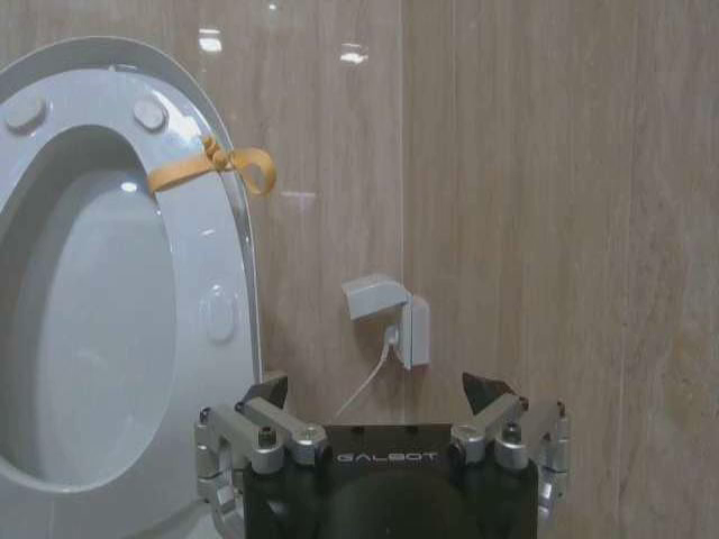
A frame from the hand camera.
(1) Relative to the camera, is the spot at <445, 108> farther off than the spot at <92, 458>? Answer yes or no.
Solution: yes
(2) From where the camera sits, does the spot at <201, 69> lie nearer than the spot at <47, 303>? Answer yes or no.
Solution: no
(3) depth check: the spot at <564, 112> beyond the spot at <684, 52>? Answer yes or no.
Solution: yes
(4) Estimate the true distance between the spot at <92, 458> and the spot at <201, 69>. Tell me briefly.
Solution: The estimated distance from the spot at <201, 69> to the spot at <92, 458> is 22.0 inches.
